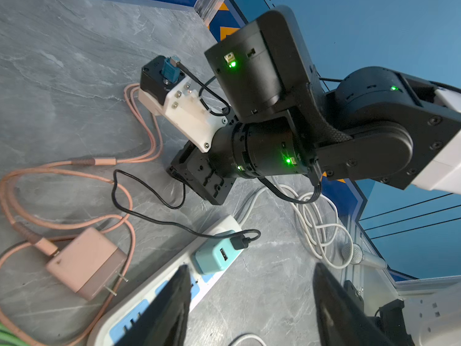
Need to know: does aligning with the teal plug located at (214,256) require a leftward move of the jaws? Yes
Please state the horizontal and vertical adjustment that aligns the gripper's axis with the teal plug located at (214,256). The gripper should go 0.042 meters left and 0.096 meters down.
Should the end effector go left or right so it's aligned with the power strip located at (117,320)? Left, judging by the image.
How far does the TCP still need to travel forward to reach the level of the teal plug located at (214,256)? Still 0.087 meters.
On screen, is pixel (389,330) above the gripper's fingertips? No.
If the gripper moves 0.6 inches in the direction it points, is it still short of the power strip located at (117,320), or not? Yes
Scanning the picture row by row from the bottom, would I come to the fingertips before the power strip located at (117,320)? No.
